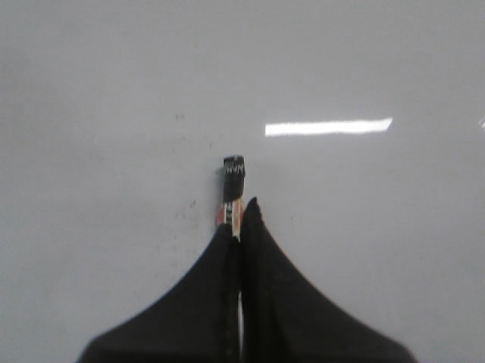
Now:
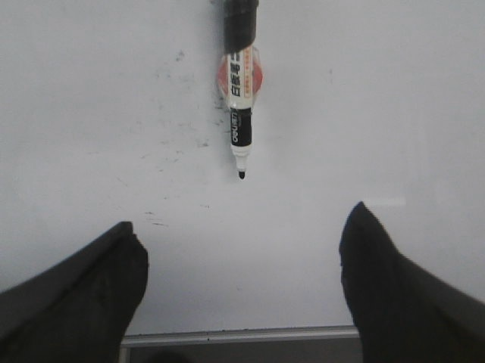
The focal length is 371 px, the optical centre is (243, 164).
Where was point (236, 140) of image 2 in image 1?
hidden
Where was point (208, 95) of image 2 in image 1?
[209, 230]
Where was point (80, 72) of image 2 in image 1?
[125, 211]
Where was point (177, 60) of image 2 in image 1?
[191, 206]
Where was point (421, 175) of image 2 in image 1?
[363, 297]
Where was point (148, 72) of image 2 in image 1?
[170, 213]
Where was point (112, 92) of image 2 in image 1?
[144, 226]
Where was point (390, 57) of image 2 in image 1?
[329, 210]
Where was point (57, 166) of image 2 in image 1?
[91, 281]
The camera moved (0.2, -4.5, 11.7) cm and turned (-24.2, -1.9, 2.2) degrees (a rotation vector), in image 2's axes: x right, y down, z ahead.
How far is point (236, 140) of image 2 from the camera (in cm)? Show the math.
Match in image 1: hidden, so can't triangulate
Estimated depth ≈ 25.0 cm
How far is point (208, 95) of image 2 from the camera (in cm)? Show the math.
Match in image 1: (209, 230)
Lens distortion: small
Without the rotation = (209, 230) rotated by (24.2, 1.9, -2.2) degrees = (221, 72)
Disparity in y = 72 - 95 = -23 px
Pixels from centre = 72 - 164 = -92 px
Depth = (focal length · move down - pixels from centre · move ahead) / disparity = (371 · (-4.5) - (-92) · 11.7) / (-23) = (-1669.5 - (-1076.4)) / (-23) = -593.1 / (-23) = 25.8 cm
